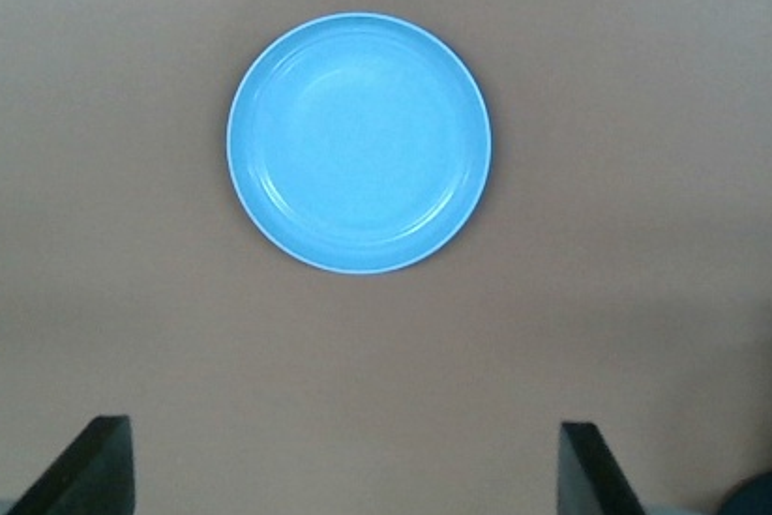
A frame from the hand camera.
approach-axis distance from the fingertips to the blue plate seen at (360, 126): 40.8cm
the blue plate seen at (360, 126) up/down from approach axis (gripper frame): up 5.1cm
